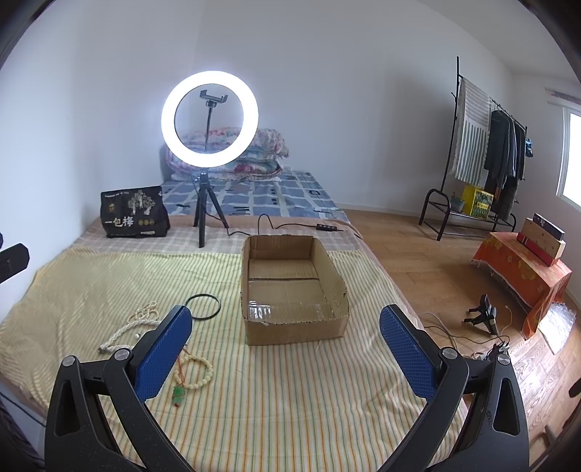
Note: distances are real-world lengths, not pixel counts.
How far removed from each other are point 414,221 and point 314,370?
6.652 ft

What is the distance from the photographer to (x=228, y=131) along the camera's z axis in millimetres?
1172

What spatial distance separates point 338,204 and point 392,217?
530mm

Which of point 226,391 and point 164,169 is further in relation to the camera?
point 164,169

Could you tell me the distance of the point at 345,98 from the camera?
59.29 inches

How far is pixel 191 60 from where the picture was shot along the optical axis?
1.20 m

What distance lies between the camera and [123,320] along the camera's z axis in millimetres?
315

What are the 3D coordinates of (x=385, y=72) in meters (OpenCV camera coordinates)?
(0.856, -1.447, 1.369)

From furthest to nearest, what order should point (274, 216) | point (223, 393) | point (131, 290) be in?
point (274, 216) > point (131, 290) > point (223, 393)

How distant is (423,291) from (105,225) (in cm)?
139.6

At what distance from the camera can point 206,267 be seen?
491mm

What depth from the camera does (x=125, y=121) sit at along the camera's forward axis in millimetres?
706

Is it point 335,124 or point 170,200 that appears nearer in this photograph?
point 170,200

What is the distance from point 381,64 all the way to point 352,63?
0.27m

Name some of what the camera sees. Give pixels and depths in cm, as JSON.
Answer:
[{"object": "shallow open brown cardboard box", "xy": [294, 287], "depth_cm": 45.5}]

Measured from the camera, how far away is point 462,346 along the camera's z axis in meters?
0.64

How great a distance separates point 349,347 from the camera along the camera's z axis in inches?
13.03

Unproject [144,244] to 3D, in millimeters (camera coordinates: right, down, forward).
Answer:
(-408, 9, 552)
